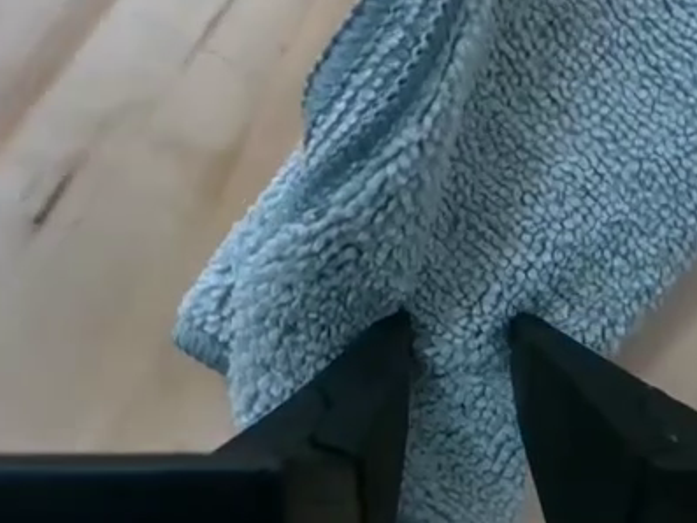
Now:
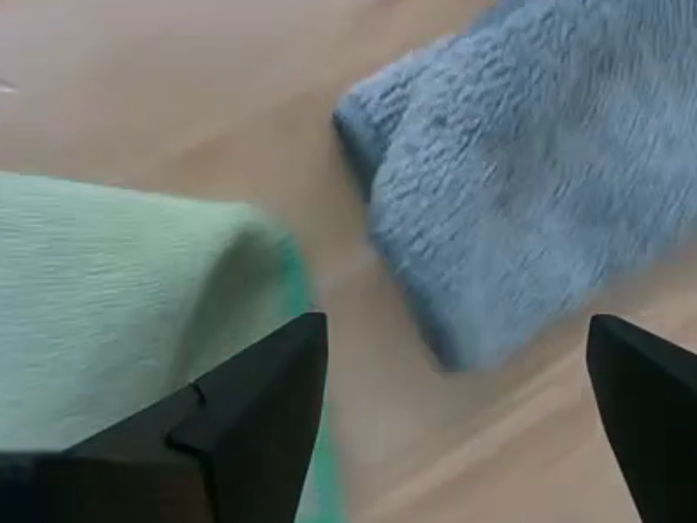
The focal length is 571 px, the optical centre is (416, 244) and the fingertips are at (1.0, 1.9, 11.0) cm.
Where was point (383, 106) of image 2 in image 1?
[224, 318]
